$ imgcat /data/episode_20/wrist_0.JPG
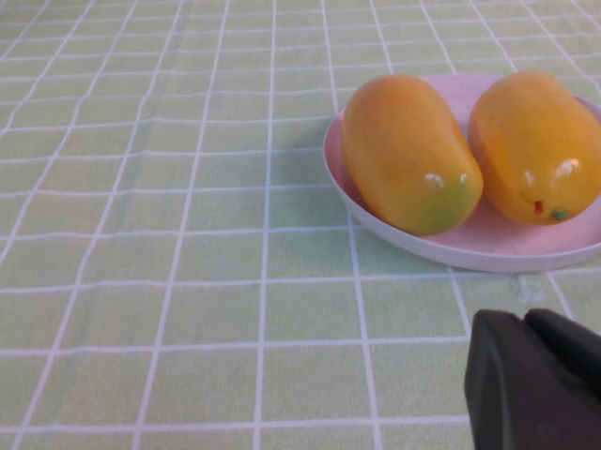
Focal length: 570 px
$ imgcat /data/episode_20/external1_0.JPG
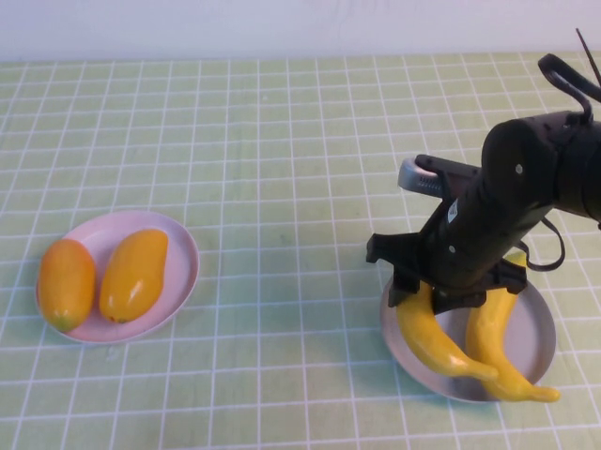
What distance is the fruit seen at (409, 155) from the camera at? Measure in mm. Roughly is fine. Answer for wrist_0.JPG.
276
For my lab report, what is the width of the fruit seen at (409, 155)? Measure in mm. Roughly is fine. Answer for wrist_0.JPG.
61
